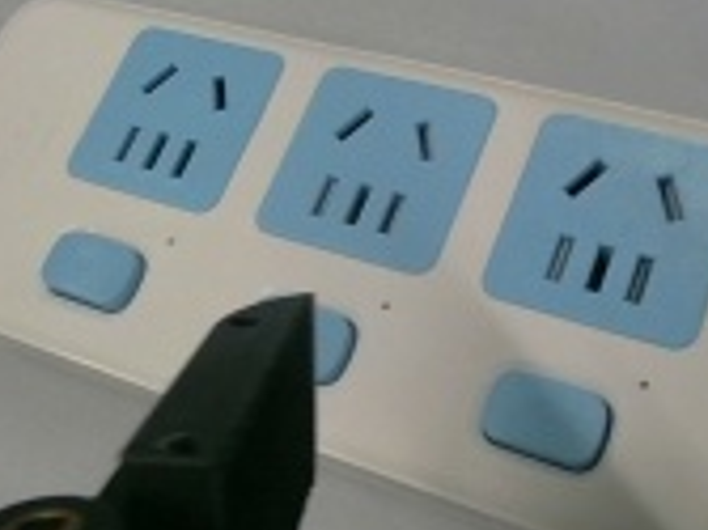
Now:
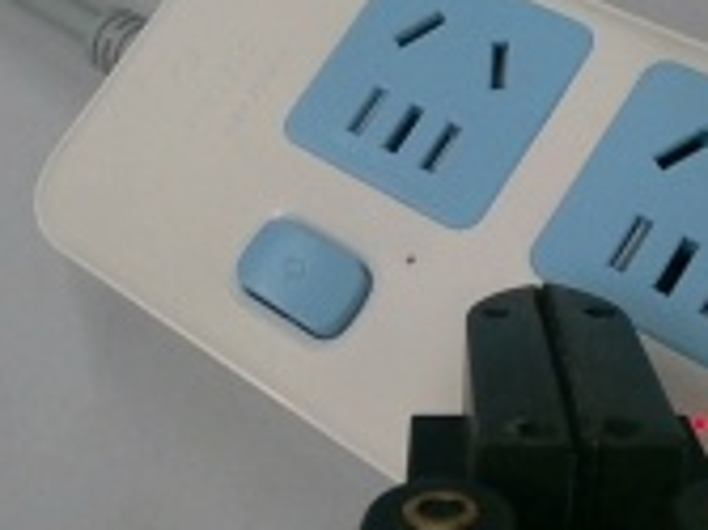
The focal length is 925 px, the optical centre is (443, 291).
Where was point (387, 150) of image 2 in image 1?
[145, 168]
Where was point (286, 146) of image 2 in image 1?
[69, 181]
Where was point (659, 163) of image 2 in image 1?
[338, 137]
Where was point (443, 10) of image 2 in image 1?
[175, 62]
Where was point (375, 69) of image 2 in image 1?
[129, 114]
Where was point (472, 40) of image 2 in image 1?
[199, 79]
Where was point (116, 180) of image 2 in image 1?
out of view
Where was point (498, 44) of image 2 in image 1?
[218, 78]
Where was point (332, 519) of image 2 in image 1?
hidden
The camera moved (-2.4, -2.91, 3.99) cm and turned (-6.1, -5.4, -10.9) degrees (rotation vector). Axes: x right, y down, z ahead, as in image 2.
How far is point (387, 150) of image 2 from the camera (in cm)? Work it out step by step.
In image 1: (145, 168)
Lens distortion: small
With the camera's turn undone = (145, 168) rotated by (6.1, 5.4, 10.9) degrees = (270, 24)
Disparity in y = 24 - 150 = -126 px
Pixels from centre = 24 - 291 = -267 px
Depth = (focal length * move down - pixels from centre * move ahead) / disparity = (925 * (-2.91) - (-267) * 3.99) / (-126) = (-2691.75 - (-1065.33)) / (-126) = -1626.42 / (-126) = 12.9 cm
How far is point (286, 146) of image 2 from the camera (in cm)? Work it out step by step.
In image 1: (69, 181)
Lens distortion: small
With the camera's turn undone = (69, 181) rotated by (6.1, 5.4, 10.9) degrees = (196, 25)
Disparity in y = 25 - 146 = -121 px
Pixels from centre = 25 - 291 = -266 px
Depth = (focal length * move down - pixels from centre * move ahead) / disparity = (925 * (-2.91) - (-266) * 3.99) / (-121) = (-2691.75 - (-1061.34)) / (-121) = -1630.41 / (-121) = 13.5 cm
